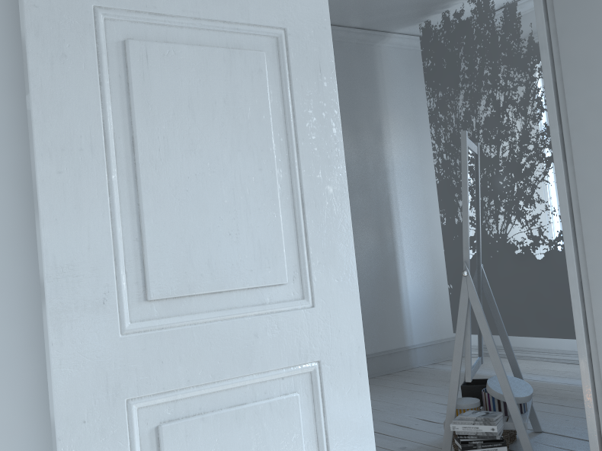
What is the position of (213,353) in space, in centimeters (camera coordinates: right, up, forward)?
(-17, -24, 130)

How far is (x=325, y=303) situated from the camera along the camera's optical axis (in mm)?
1449

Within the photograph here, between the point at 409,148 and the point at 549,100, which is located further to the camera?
the point at 409,148

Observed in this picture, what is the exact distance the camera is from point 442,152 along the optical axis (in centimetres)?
545

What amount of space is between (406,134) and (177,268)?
4787 mm

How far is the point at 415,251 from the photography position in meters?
5.76

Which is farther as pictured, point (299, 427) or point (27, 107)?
point (299, 427)

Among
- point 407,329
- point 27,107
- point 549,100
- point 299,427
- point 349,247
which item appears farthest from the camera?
point 407,329

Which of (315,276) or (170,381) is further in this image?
(315,276)

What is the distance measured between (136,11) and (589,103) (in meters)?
1.74

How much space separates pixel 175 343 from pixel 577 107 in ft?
5.99

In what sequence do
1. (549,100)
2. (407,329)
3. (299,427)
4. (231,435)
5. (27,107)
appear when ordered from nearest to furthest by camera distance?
(27,107)
(231,435)
(299,427)
(549,100)
(407,329)

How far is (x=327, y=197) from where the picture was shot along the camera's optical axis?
1478 millimetres

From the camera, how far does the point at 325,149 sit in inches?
58.6

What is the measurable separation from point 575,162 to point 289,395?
1.59m

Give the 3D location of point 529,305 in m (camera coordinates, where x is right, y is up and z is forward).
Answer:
(1.63, -0.56, 4.83)

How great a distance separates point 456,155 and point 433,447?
264 cm

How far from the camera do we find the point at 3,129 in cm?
120

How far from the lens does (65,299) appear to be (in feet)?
3.79

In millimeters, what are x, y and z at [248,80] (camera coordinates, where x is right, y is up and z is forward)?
(-109, 302, 1398)

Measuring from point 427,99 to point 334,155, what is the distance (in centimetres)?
473

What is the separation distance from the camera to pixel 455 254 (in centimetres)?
540

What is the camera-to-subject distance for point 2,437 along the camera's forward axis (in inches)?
45.2
